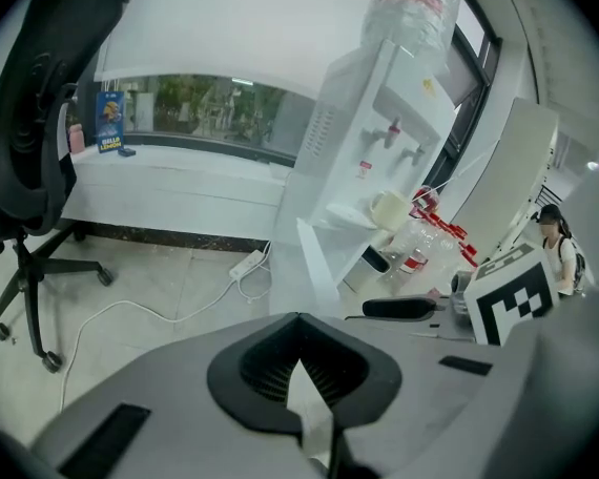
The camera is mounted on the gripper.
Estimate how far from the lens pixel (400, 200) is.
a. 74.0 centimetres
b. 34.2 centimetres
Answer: b.
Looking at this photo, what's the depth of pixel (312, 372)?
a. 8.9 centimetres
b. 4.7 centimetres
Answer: a.
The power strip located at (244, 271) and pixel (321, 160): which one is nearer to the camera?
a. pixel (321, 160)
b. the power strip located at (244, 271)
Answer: a.
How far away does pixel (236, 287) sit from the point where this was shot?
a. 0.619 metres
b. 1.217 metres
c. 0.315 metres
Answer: a.
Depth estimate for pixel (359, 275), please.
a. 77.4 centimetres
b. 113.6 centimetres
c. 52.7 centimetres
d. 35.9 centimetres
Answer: a.
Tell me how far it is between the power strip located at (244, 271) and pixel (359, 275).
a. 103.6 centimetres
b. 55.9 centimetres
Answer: b.
